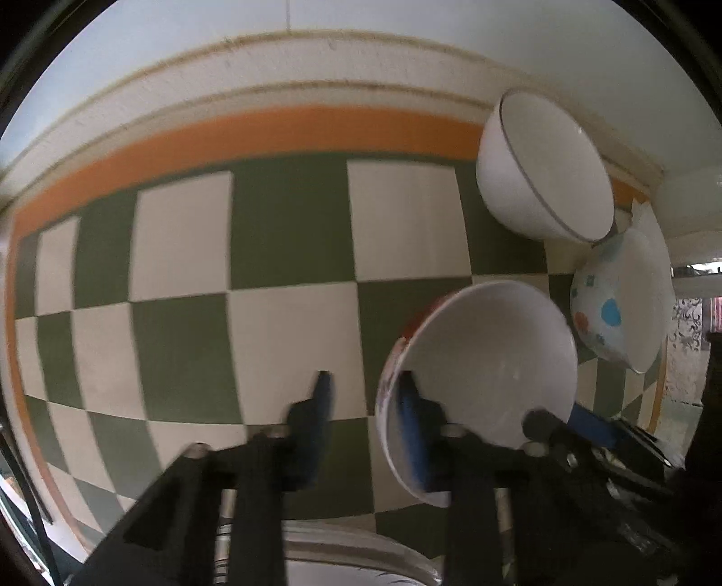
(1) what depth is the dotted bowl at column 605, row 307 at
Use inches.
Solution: Maybe 5.5 inches.
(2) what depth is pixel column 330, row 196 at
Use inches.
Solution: Maybe 6.2 inches.
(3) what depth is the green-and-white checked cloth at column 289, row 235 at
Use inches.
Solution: Maybe 6.0 inches.
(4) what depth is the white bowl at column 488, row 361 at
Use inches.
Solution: Maybe 5.8 inches.
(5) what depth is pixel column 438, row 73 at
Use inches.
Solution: Maybe 6.5 inches.
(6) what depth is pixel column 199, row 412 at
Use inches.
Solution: Maybe 5.4 inches.
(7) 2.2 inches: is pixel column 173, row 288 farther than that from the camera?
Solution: yes
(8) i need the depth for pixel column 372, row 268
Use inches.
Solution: I'd say 6.3 inches.
